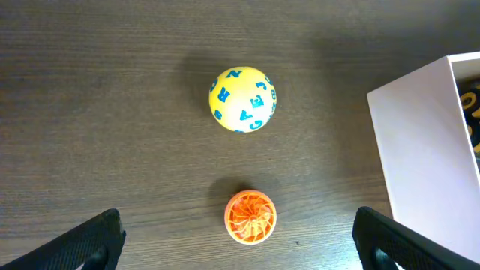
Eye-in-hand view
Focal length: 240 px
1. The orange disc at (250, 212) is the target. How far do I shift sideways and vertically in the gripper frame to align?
Right 1.0 cm and down 9.9 cm.
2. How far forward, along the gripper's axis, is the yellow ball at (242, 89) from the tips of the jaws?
14.1 cm.
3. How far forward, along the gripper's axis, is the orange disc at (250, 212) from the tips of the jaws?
10.9 cm.
